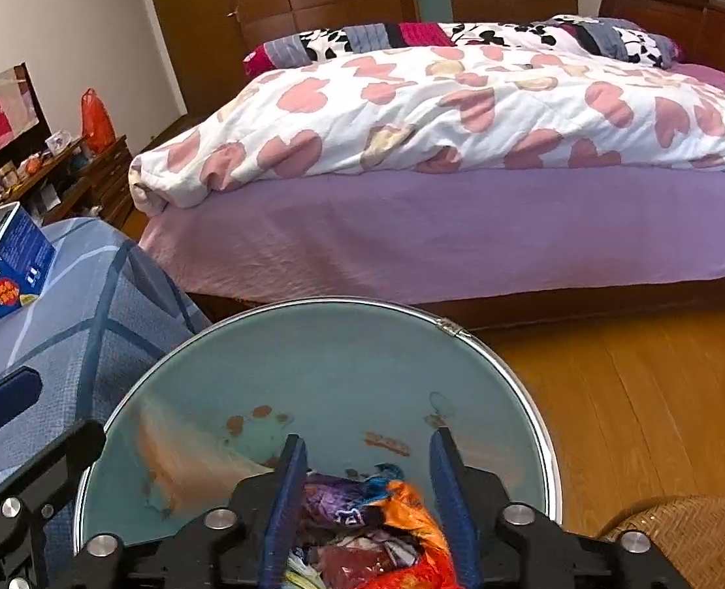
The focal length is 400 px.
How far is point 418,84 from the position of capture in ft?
2.160

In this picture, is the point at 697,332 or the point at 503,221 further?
the point at 697,332

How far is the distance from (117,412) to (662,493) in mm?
874

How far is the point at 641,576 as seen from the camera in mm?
48

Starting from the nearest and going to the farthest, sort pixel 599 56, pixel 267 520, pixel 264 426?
1. pixel 267 520
2. pixel 264 426
3. pixel 599 56

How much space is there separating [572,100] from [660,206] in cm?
30.8

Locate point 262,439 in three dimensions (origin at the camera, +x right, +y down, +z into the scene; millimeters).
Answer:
(-73, 103, 270)

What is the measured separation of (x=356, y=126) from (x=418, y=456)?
1.770 ft

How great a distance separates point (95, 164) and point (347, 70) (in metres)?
1.580

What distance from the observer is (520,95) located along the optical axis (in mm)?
604

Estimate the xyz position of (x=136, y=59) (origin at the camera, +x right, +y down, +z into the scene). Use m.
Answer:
(-1.936, -2.119, 2.668)

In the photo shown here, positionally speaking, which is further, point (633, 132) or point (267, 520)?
point (633, 132)

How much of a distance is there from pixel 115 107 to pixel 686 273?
3.457 metres

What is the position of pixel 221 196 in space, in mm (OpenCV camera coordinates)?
(-260, -187, 704)

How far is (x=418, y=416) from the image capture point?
0.808ft

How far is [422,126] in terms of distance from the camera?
626 millimetres

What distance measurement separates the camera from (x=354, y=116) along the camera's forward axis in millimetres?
634

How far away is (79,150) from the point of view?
1.581 m

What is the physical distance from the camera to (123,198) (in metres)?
1.898

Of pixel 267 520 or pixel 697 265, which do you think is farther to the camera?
pixel 697 265

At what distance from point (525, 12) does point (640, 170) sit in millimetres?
2881

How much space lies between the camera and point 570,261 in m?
0.771

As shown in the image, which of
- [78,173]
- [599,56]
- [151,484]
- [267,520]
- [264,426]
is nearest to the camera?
[267,520]
